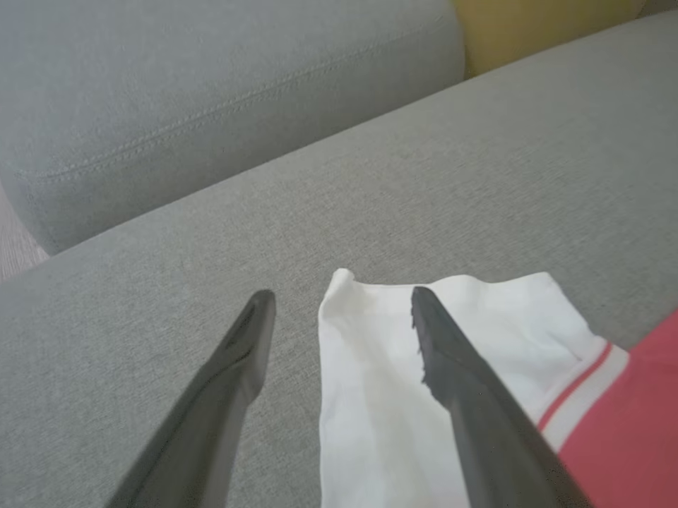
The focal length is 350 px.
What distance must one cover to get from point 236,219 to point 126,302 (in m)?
0.08

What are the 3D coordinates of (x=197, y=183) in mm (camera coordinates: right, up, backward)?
(-141, 71, -348)

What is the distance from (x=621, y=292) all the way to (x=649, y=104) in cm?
18.7

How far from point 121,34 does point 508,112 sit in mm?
377

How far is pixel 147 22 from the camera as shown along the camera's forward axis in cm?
35.5

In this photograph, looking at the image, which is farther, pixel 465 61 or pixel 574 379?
pixel 465 61

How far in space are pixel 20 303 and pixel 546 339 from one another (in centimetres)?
30.2

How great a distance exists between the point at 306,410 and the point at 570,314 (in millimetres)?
131

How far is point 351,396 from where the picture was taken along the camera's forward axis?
14.8 centimetres

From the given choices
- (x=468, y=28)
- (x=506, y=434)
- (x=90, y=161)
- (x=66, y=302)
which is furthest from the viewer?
(x=468, y=28)

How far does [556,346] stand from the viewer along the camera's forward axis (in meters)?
0.15

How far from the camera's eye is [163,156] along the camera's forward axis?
327mm

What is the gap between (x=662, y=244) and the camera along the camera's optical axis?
0.20m

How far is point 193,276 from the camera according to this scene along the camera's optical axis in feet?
0.67

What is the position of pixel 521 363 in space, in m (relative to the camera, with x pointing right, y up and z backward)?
(0.085, -0.051, -0.156)

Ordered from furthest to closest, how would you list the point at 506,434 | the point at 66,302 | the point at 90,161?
the point at 90,161, the point at 66,302, the point at 506,434

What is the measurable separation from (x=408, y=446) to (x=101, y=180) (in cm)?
33.5

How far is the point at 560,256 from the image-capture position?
0.637 feet

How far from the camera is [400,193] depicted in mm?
228

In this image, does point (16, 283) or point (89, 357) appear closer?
point (89, 357)

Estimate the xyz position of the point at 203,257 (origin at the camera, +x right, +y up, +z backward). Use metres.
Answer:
(-0.083, -0.002, -0.212)

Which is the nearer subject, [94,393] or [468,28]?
[94,393]

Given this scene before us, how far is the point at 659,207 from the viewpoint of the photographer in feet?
0.69
